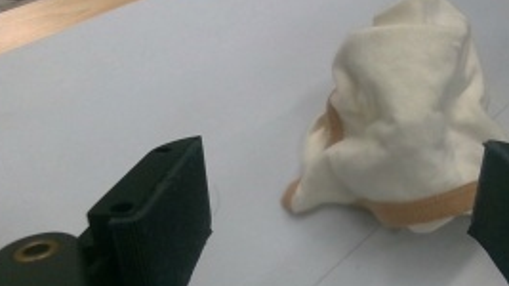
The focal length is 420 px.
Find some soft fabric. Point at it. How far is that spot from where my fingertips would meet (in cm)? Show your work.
Where the fingertips would meet: pixel (332, 188), depth ≈ 10.8 cm
Soft fabric: pixel (403, 128), depth ≈ 18.1 cm
Forward = object depth − fingertip depth = 18.1 − 10.8 = 7.3 cm
Right of the fingertips ≈ 3.4 cm
Down from the fingertips ≈ -2.9 cm
Straight-line distance = √(forward² + right² + down²) = √(7.3² + 3.4² + (-2.9)²) = 8.6 cm
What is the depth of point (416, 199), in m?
0.189
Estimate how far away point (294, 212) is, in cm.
23.5
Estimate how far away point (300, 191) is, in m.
0.230
